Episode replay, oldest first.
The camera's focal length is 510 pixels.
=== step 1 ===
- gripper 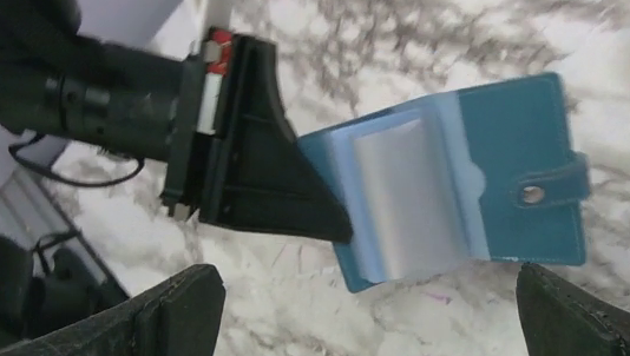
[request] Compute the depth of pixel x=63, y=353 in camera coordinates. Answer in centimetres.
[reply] About 8.7 cm
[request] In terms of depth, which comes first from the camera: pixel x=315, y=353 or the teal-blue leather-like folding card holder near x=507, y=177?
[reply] The teal-blue leather-like folding card holder near x=507, y=177
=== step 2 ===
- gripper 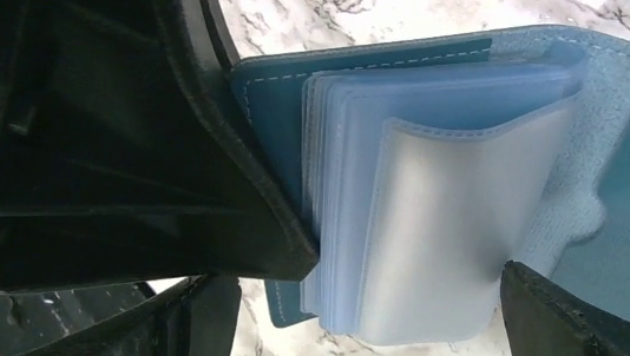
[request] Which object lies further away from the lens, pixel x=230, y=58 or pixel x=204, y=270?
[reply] Pixel x=204, y=270
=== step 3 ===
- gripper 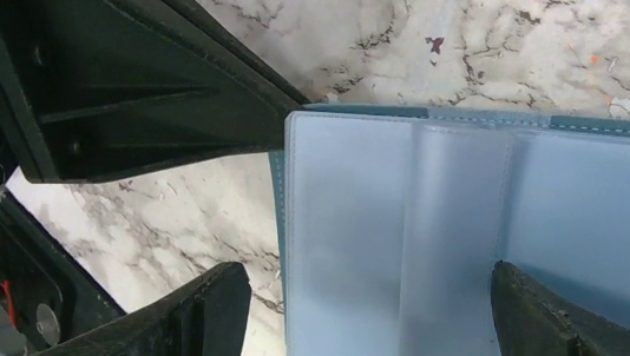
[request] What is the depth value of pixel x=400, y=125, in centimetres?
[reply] About 15.0 cm
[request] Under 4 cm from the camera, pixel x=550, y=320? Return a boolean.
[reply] False
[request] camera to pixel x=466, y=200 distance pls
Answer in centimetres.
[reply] About 13.4 cm
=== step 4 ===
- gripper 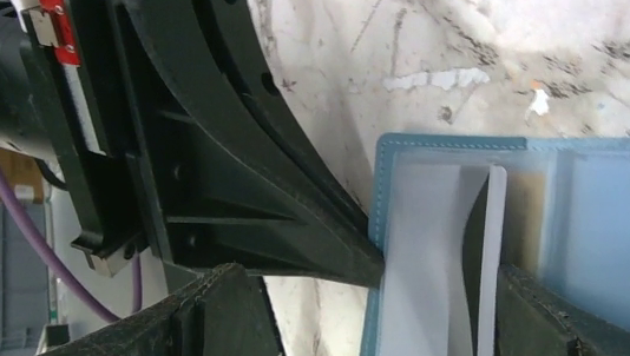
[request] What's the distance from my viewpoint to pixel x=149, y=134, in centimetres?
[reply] About 17.0 cm
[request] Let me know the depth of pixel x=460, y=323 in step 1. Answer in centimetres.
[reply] About 36.7 cm
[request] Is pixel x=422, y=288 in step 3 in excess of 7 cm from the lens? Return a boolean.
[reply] True
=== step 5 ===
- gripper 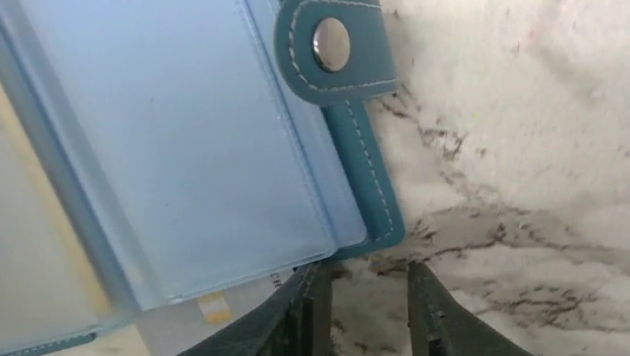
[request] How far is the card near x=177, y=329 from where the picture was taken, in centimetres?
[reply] About 16.3 cm
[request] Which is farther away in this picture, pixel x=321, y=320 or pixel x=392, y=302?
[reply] Pixel x=392, y=302
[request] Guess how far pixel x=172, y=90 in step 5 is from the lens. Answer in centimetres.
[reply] About 13.8 cm
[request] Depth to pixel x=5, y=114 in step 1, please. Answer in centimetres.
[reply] About 27.6 cm
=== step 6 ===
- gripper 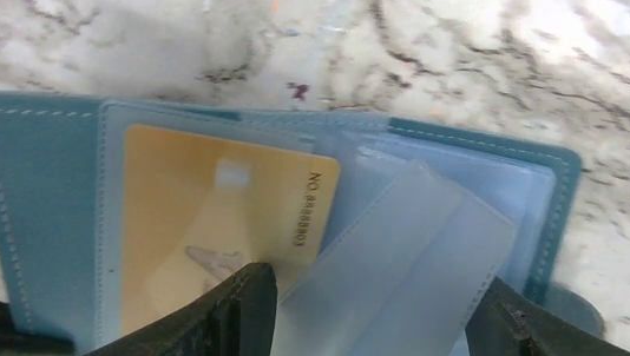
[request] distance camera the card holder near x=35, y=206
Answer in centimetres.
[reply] About 13.6 cm
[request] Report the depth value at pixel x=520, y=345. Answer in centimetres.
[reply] About 8.0 cm
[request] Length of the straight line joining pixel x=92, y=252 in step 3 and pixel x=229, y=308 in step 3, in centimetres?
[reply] About 23.1 cm
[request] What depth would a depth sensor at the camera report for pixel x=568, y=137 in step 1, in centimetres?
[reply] About 24.3 cm
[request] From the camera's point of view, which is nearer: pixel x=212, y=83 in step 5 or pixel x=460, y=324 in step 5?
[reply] Pixel x=460, y=324 in step 5
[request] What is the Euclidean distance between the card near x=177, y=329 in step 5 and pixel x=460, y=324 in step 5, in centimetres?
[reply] About 10.2 cm
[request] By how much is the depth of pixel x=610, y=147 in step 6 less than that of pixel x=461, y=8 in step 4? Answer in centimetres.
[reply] 3.5 cm
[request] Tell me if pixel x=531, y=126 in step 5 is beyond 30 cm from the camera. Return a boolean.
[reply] False
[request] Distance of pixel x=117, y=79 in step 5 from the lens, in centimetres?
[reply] About 14.0 cm
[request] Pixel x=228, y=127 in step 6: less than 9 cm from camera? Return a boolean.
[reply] False
